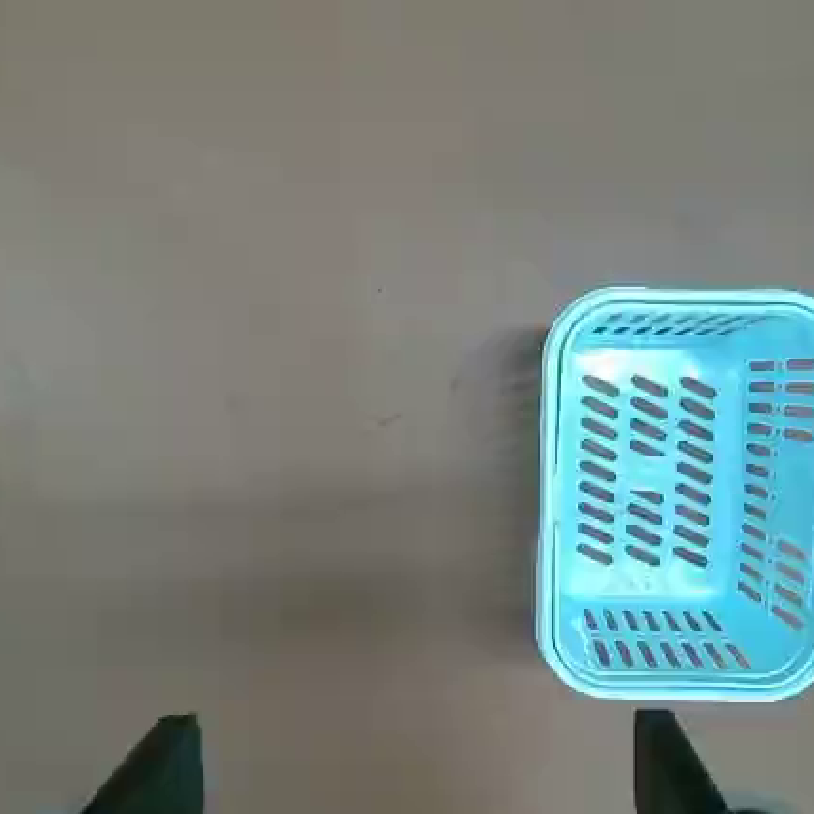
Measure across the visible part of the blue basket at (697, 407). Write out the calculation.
Actual size ≈ 27.0 cm
Opposite edges: (690, 698), (701, 293)
Apparent size = √((701 - 690)² + (698 - 293)²) = 405 px
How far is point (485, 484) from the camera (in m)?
0.639
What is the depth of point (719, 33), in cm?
59.3
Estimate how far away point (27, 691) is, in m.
0.672
